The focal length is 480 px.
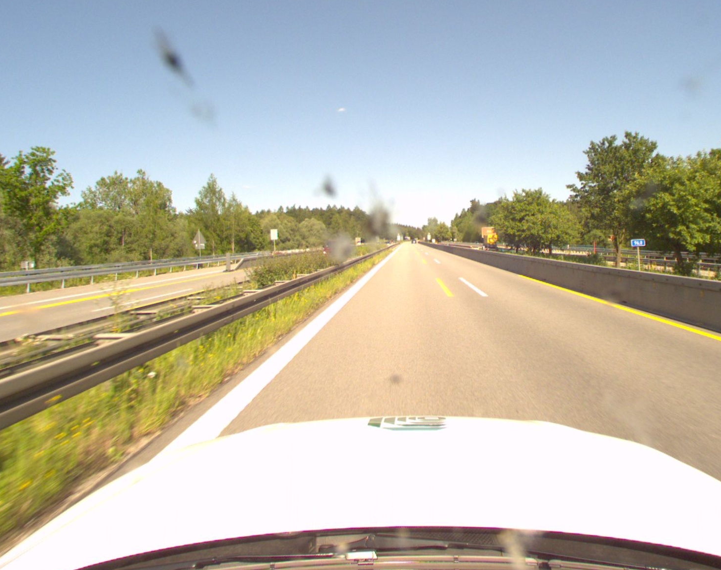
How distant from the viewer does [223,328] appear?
291 inches

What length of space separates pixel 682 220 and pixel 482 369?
1765 cm

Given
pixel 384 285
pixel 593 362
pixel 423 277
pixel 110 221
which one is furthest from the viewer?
pixel 110 221

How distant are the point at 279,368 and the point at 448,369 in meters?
2.02

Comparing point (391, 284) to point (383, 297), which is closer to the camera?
point (383, 297)

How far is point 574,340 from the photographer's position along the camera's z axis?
6.76 meters

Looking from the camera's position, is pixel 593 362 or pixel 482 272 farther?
pixel 482 272

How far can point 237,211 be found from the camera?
58996mm

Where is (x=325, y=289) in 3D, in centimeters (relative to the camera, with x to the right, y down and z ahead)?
(-86, 8, 1295)

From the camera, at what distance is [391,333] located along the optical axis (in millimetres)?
7921

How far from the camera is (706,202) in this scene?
16.7 metres

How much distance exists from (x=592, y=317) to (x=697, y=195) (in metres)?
12.5

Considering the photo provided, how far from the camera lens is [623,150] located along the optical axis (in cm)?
2585

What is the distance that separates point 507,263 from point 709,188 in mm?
8639

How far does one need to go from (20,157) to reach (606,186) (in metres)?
33.8

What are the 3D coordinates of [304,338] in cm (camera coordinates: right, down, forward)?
(-87, 84, 807)

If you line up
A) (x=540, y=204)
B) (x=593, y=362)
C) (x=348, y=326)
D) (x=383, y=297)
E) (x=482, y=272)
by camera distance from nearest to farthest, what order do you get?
(x=593, y=362), (x=348, y=326), (x=383, y=297), (x=482, y=272), (x=540, y=204)

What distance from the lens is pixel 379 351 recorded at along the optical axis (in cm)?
658

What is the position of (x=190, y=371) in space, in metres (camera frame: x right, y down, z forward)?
(-1.68, 0.84, 5.10)

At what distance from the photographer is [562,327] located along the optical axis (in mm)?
7841

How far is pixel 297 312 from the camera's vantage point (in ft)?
31.0

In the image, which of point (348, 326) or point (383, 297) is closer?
point (348, 326)

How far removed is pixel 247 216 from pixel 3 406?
207 feet
